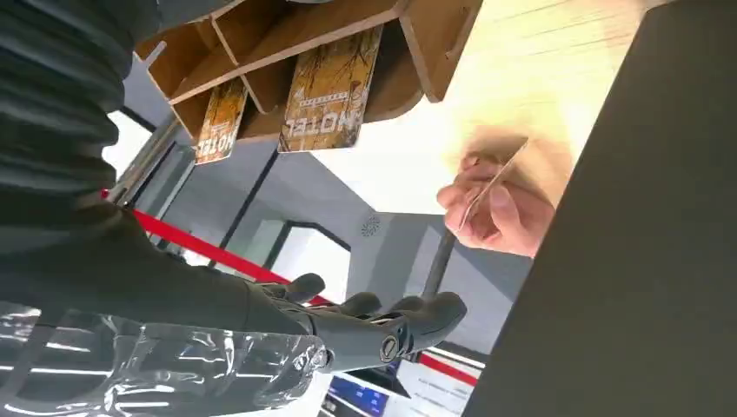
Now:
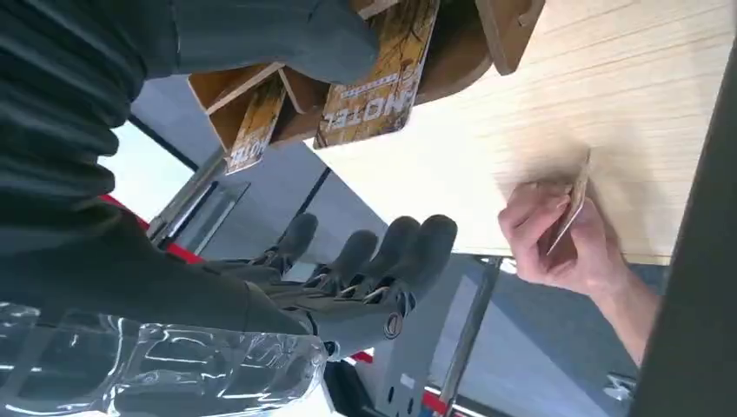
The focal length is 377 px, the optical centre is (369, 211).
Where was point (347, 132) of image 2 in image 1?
[306, 141]
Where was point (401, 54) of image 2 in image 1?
[351, 74]
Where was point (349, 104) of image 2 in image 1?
[307, 114]
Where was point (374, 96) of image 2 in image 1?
[328, 110]
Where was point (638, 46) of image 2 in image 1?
[563, 41]
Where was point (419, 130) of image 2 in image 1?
hidden
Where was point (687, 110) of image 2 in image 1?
[603, 96]
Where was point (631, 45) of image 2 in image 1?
[557, 40]
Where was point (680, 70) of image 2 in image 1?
[597, 63]
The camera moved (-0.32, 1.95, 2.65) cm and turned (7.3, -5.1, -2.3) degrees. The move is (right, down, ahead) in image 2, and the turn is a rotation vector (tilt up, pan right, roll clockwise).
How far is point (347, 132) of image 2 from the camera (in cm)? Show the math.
In image 1: (306, 141)
Lens distortion: small
Without the rotation = (306, 141) rotated by (-7.3, 5.1, 2.3) degrees = (343, 189)
Shift in y = 189 - 132 = 57 px
Pixels from centre = 189 - 211 = -22 px
Depth = (focal length · move down - pixels from centre · move ahead) / shift = (377 · 1.95 - (-22) · 2.65) / 57 = (735.15 - (-58.3)) / 57 = 793.45 / 57 = 13.9 cm
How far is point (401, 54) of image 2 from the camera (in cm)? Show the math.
In image 1: (351, 74)
Lens distortion: small
Without the rotation = (351, 74) rotated by (-7.3, 5.1, 2.3) degrees = (389, 126)
Shift in y = 126 - 54 = 72 px
Pixels from centre = 126 - 211 = -85 px
Depth = (focal length · move down - pixels from centre · move ahead) / shift = (377 · 1.95 - (-85) · 2.65) / 72 = (735.15 - (-225.25)) / 72 = 960.4 / 72 = 13.3 cm
